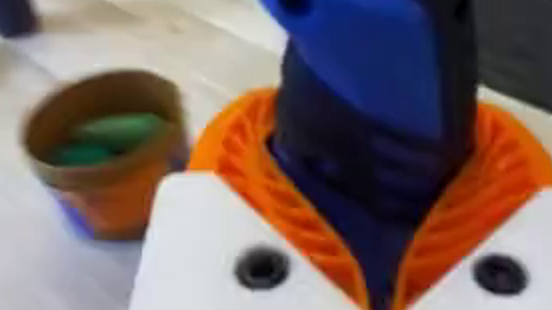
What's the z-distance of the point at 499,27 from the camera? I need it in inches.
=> 92.9 inches
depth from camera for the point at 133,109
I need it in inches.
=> 28.7 inches
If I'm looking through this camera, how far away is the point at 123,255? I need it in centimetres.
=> 69.2 centimetres
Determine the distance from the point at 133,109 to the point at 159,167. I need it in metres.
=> 0.096 metres
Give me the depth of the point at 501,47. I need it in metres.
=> 2.274 metres
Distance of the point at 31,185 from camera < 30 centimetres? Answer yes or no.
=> no
